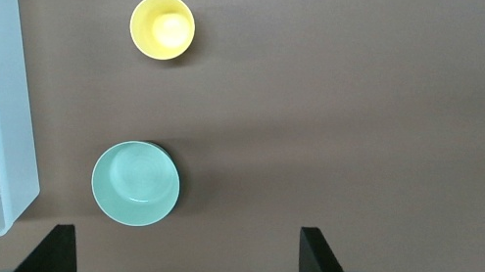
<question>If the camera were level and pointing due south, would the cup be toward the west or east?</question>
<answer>East.</answer>
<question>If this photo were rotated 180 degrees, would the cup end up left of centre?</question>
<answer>No.</answer>
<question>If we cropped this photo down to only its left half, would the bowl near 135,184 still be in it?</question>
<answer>Yes.</answer>
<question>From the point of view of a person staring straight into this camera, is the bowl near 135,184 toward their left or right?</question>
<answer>Right.</answer>
